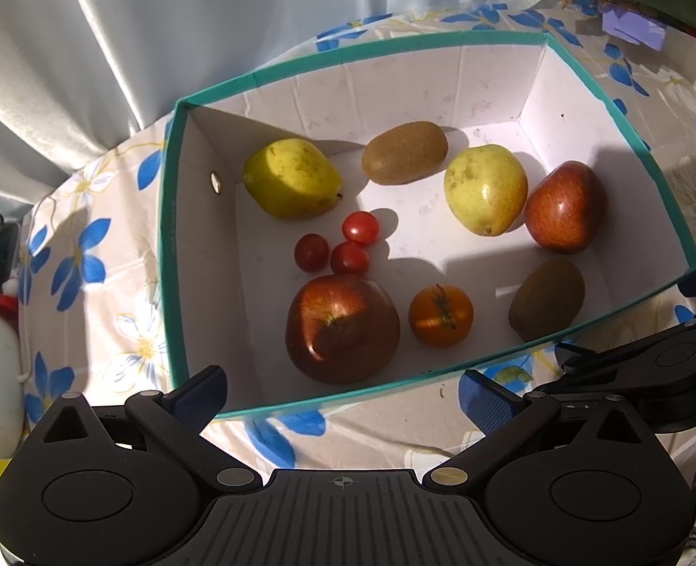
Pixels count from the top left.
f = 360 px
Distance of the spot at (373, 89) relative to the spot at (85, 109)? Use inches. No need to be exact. roughly 12 inches
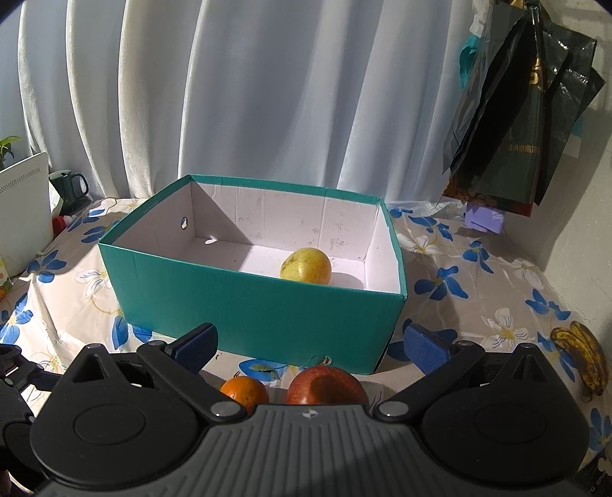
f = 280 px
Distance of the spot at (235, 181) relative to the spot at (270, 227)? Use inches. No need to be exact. roughly 3 inches
